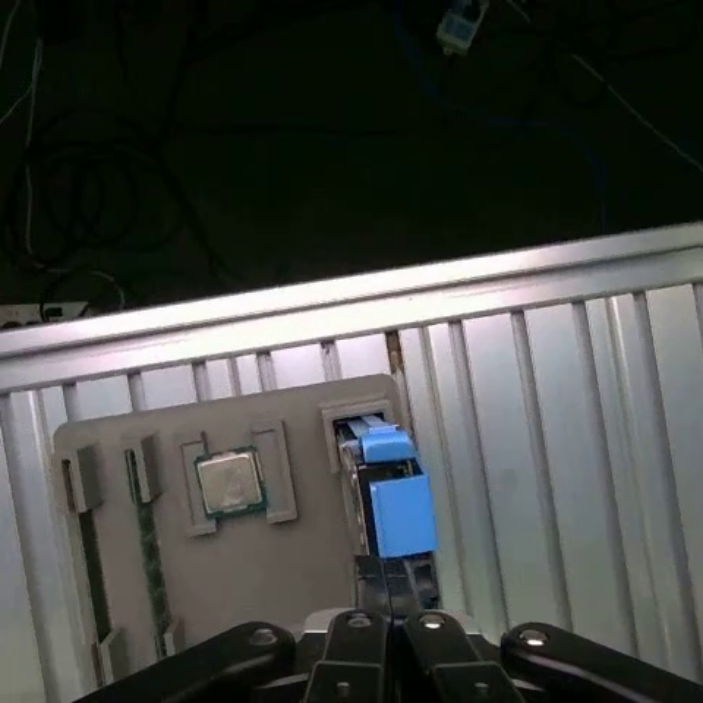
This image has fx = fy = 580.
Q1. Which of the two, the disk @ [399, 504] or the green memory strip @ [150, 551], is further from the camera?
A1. The green memory strip.

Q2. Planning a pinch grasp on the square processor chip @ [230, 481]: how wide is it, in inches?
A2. About 1.3 inches.

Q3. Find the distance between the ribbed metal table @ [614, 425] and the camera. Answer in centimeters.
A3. About 36.3 centimeters.

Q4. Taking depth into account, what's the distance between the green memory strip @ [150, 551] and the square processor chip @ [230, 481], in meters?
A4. About 0.060 meters.

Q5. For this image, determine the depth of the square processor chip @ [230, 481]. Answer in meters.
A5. About 0.333 meters.

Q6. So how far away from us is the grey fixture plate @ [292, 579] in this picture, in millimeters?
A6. About 345 millimeters.

